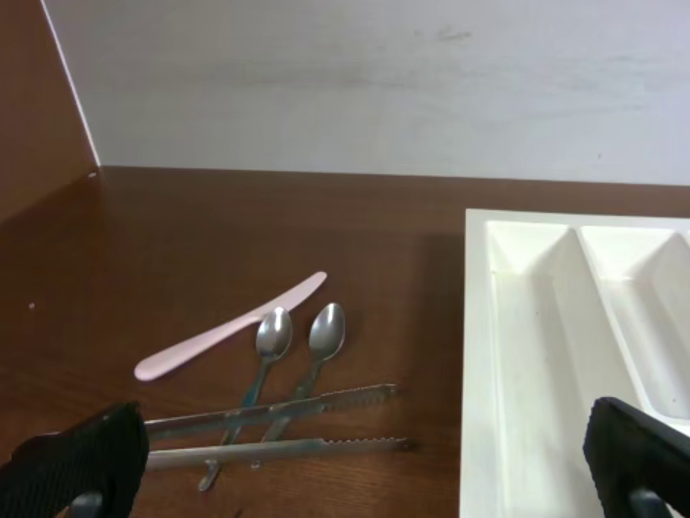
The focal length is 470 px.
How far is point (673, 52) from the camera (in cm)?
49.0
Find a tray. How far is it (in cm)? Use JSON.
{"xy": [605, 314], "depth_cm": 30.5}
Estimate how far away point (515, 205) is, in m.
0.537
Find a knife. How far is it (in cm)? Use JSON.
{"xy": [158, 364], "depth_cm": 34.5}
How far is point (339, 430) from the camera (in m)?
0.292
